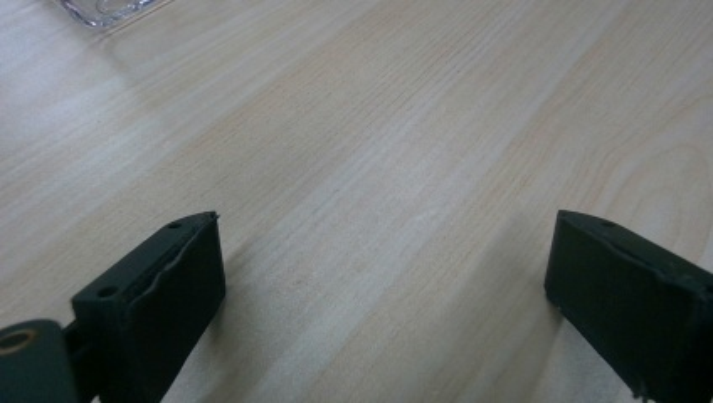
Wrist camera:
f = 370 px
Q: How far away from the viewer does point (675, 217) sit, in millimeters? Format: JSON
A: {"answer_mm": 113}
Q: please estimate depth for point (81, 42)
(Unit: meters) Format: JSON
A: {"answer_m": 0.15}
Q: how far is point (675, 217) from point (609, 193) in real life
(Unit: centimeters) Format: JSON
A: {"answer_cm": 2}
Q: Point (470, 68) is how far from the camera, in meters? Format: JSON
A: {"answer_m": 0.14}
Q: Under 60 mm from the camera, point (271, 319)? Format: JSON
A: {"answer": false}
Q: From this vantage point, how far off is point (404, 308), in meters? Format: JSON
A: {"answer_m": 0.10}
